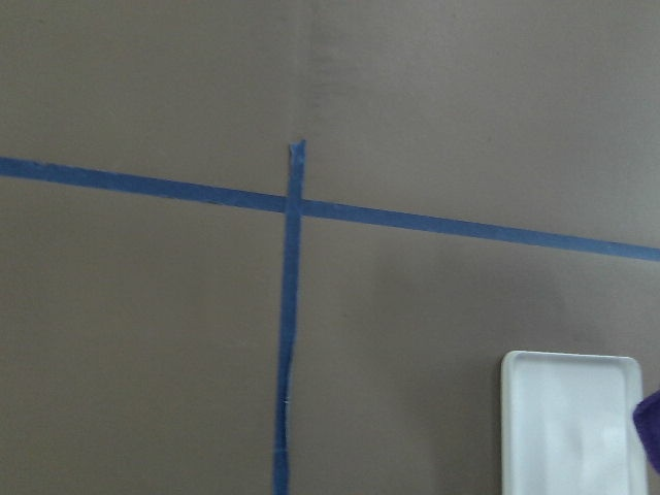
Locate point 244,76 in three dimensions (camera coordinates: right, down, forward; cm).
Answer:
(-5.1, -10.3, 28.4)

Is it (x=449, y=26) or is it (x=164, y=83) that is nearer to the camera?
(x=164, y=83)

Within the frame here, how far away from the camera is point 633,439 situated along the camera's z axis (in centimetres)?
33.0

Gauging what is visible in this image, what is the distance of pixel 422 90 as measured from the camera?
319 mm

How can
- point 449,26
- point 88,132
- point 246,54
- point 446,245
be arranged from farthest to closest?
point 449,26
point 446,245
point 246,54
point 88,132

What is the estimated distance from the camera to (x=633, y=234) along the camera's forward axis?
0.356 metres

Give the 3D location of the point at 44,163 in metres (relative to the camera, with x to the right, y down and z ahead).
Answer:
(-0.147, -0.045, 0.246)

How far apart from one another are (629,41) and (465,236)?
23.0 cm

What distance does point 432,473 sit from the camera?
285mm

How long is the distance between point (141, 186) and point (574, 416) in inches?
12.10

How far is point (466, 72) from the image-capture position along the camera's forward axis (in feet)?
1.087

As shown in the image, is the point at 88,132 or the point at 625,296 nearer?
the point at 88,132

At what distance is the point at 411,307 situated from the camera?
29.6 centimetres

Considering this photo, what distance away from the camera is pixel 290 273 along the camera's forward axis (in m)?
0.276

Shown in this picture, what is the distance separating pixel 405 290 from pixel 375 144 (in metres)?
0.093

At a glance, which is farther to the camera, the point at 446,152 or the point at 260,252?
the point at 446,152

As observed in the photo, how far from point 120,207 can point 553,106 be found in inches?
11.88

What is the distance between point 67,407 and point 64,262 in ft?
0.235

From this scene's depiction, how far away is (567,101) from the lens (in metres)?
0.355

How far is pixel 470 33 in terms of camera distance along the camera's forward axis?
33.7cm

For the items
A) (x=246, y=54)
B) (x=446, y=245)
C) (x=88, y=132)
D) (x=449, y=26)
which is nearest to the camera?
(x=88, y=132)

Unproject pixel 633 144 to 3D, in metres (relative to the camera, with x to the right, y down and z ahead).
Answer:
(0.234, -0.081, 0.369)

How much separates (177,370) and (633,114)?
1.244ft
